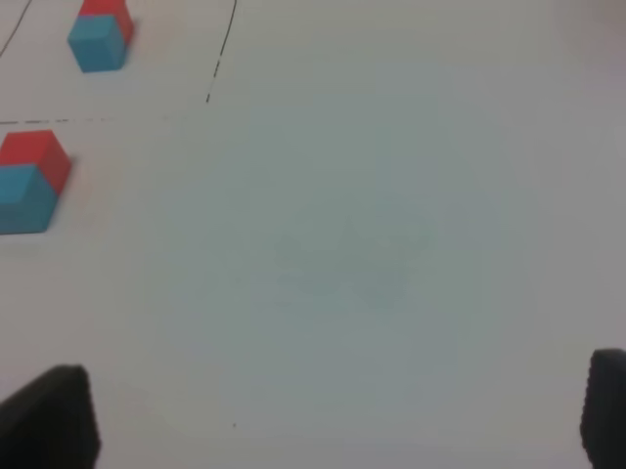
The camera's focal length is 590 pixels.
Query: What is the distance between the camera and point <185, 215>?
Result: 0.479 m.
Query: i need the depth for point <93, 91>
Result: 0.596 m.
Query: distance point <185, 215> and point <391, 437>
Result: 0.240 m.
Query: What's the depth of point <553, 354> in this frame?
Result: 0.374 m.
